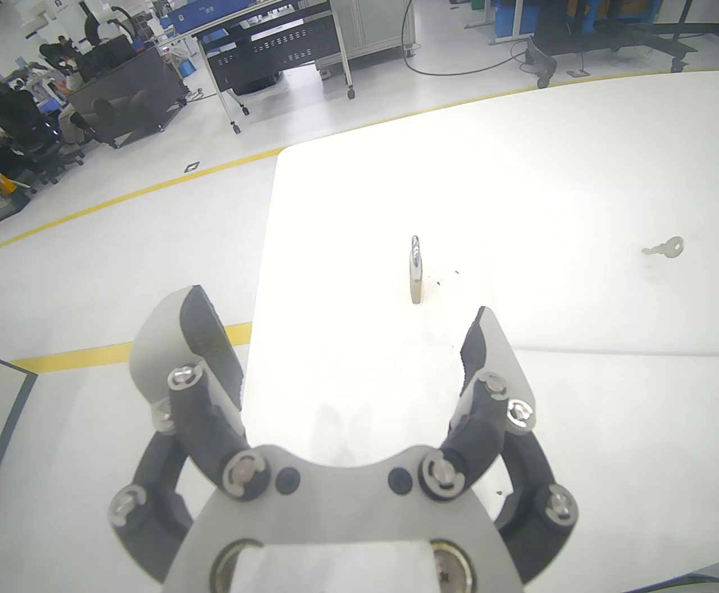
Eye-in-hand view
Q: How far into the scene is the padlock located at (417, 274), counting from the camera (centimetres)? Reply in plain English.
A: In this image, the depth of the padlock located at (417, 274) is roughly 23.6 centimeters.
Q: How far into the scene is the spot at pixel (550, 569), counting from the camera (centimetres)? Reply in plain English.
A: In this image, the depth of the spot at pixel (550, 569) is roughly 15.2 centimeters.
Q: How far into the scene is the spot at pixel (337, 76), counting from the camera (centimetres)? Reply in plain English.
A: In this image, the depth of the spot at pixel (337, 76) is roughly 259.2 centimeters.
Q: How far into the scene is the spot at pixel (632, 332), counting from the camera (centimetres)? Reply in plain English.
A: In this image, the depth of the spot at pixel (632, 332) is roughly 21.1 centimeters.
